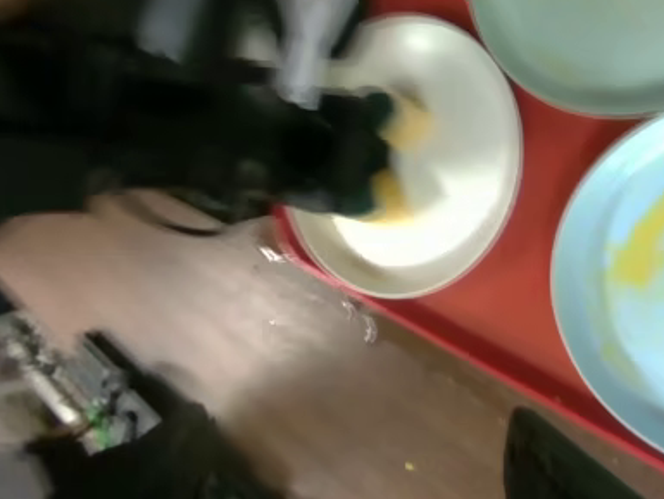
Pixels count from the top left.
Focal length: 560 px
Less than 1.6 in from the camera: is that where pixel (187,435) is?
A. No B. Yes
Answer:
A. No
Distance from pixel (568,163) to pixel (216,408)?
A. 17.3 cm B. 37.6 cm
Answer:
B. 37.6 cm
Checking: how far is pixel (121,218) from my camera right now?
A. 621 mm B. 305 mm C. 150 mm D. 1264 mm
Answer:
A. 621 mm
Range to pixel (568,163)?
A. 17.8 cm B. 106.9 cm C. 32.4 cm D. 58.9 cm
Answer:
C. 32.4 cm
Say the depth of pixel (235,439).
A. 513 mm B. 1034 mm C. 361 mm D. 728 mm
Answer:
A. 513 mm
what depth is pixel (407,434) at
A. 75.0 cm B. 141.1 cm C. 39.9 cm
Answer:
C. 39.9 cm
